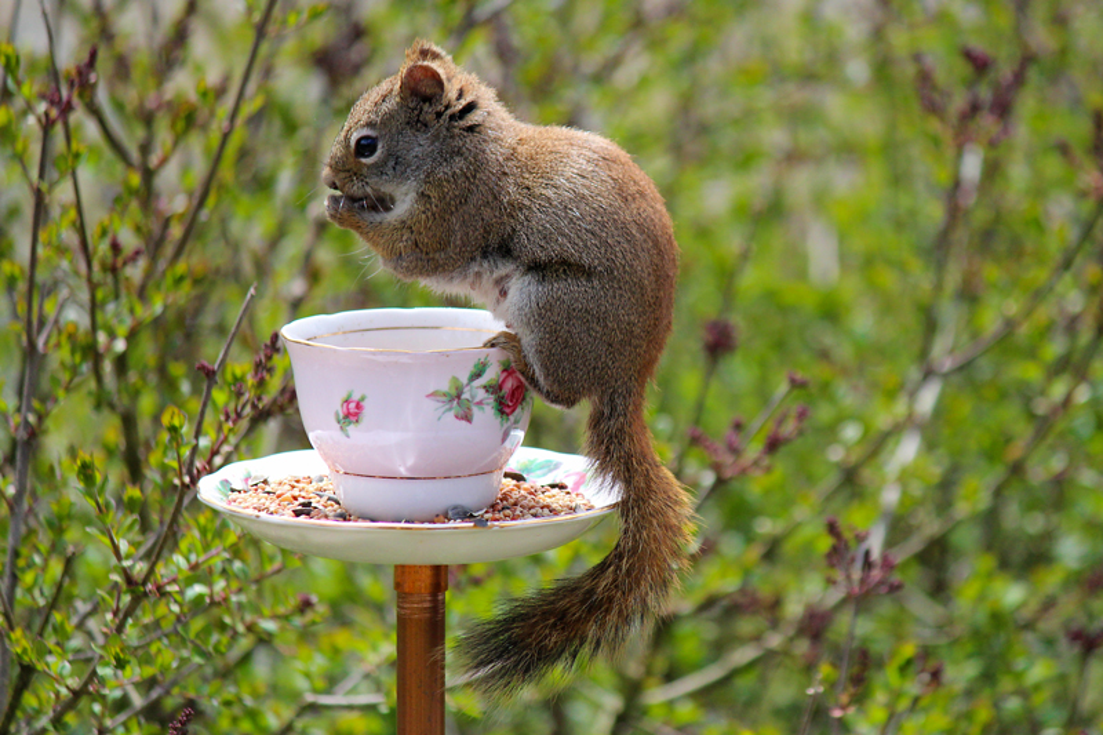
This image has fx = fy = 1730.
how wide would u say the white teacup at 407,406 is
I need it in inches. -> The white teacup at 407,406: about 3.2 inches.
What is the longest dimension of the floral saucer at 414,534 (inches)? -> close to 5.4 inches
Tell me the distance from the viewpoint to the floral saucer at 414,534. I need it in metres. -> I'd estimate 0.571 metres.
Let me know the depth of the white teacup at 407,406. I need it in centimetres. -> I'd estimate 59.9 centimetres.
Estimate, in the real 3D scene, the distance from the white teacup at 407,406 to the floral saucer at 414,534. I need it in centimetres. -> They're about 5.0 centimetres apart.
